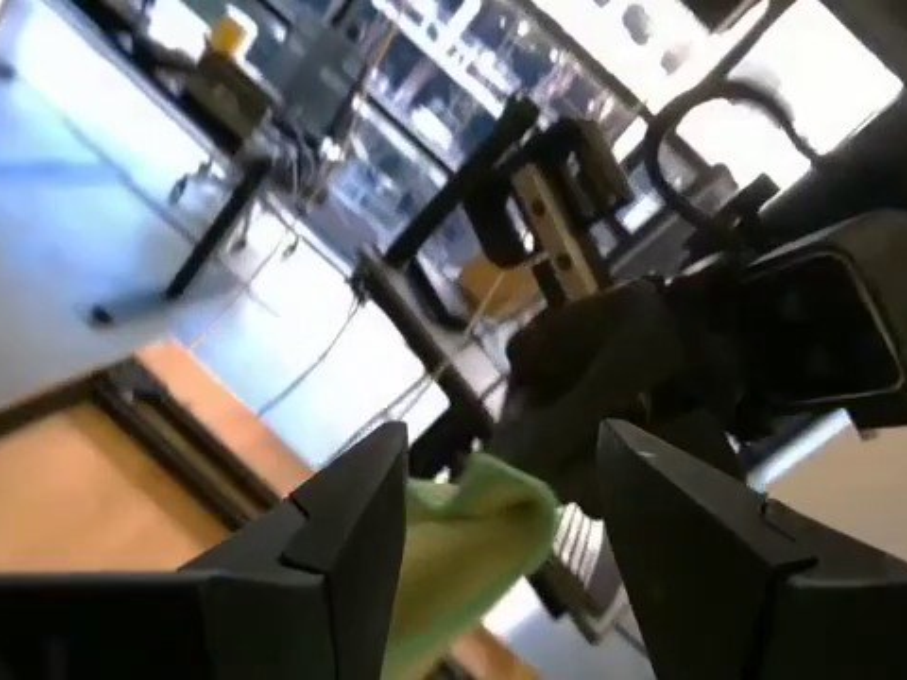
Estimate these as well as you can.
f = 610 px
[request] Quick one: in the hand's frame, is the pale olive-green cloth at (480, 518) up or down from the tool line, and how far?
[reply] Move the gripper 3.6 centimetres down.
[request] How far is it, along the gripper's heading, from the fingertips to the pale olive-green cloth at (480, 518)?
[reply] Around 3.0 centimetres forward.
